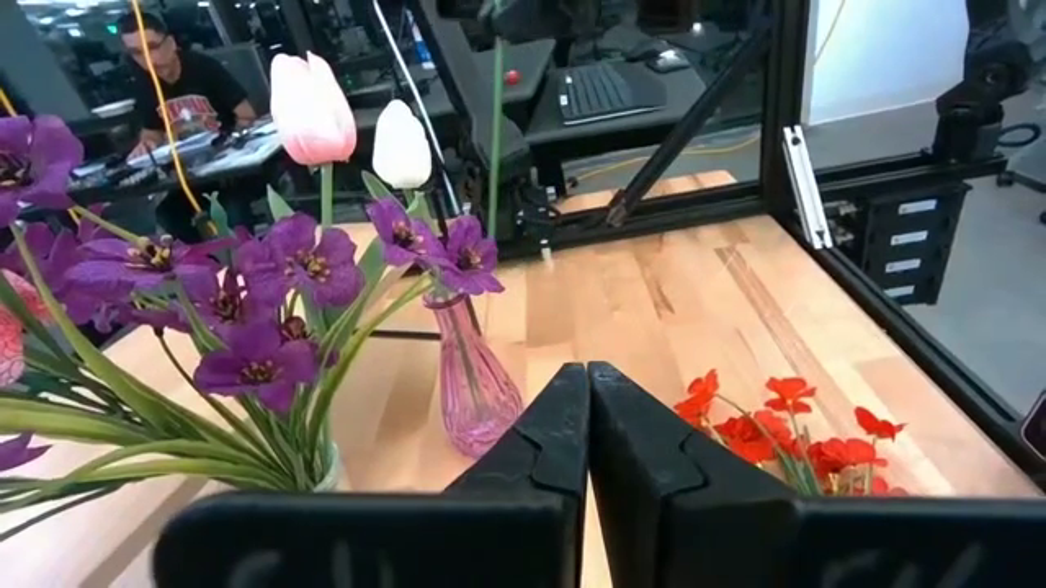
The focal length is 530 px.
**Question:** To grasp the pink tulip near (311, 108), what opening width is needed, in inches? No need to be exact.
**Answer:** 1 inch.

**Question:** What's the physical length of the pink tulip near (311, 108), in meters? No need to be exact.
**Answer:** 0.04 meters.

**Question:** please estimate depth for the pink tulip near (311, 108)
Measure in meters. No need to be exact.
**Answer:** 0.22 meters.

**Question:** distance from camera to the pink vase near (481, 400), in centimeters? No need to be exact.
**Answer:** 42 centimeters.

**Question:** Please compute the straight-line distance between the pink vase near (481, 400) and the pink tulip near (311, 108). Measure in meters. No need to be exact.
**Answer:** 0.26 meters.

